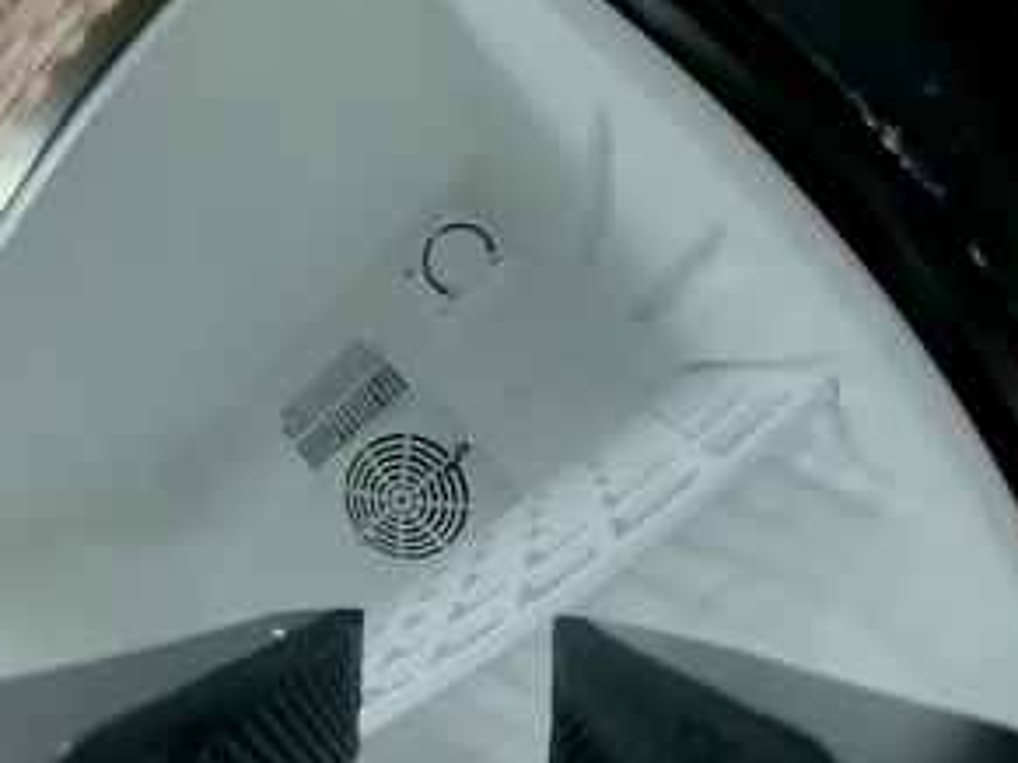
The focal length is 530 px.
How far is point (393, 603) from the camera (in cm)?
32.3
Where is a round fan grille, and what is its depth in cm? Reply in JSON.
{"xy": [400, 498], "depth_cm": 32.1}
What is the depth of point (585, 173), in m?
0.18
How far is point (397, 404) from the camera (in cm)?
33.3
